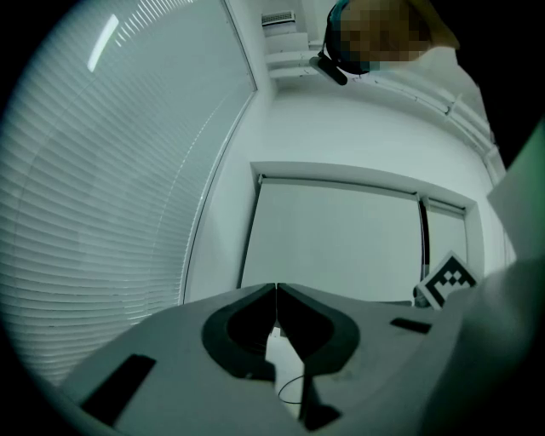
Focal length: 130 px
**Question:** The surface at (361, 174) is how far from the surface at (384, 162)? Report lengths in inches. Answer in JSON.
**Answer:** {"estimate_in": 7.2}

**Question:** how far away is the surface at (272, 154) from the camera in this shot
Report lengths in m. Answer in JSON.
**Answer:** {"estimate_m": 0.787}

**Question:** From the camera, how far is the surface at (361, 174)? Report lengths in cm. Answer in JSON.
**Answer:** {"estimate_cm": 69.4}

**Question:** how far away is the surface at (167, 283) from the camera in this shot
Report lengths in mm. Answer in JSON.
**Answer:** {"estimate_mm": 351}

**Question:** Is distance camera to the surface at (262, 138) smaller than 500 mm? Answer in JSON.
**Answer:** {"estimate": false}

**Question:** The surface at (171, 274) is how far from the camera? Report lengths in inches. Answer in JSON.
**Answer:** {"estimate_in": 14.6}

